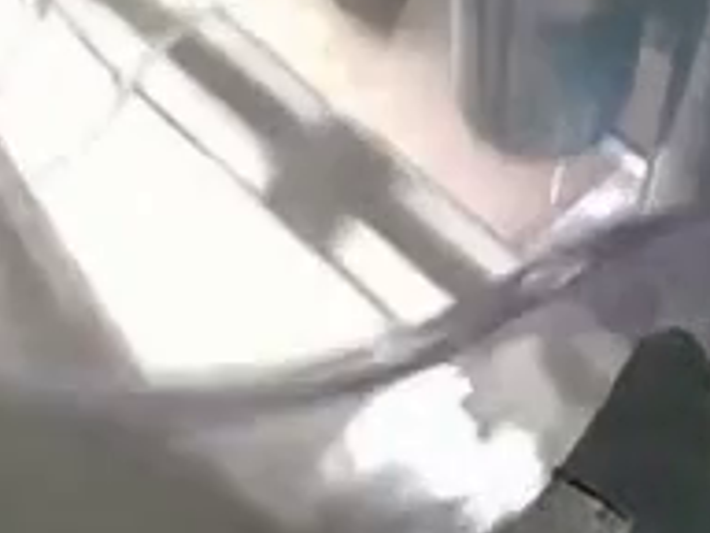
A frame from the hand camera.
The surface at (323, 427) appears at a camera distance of 172mm.
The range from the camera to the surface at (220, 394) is 175mm.
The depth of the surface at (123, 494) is 178mm.
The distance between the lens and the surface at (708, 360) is 93mm.
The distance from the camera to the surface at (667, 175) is 183mm.
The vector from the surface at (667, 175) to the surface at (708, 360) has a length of 95mm.
